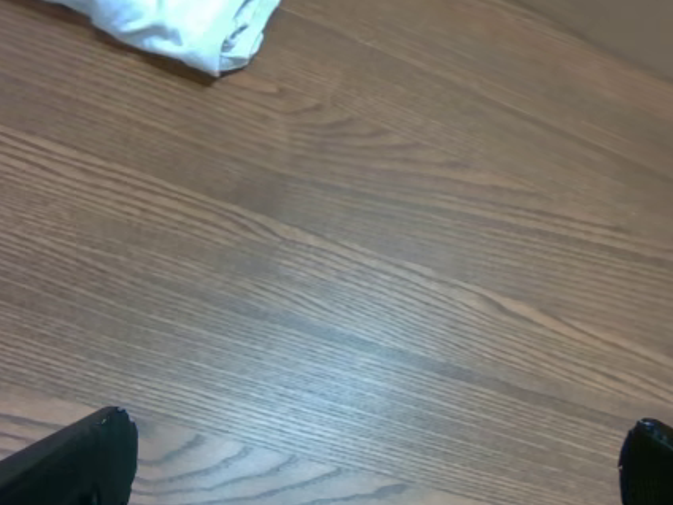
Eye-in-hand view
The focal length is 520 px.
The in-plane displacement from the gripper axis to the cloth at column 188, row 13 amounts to 14.6 centimeters left and 6.6 centimeters up.
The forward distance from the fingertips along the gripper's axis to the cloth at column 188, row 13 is 35.4 centimeters.
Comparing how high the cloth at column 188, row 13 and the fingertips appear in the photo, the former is higher.
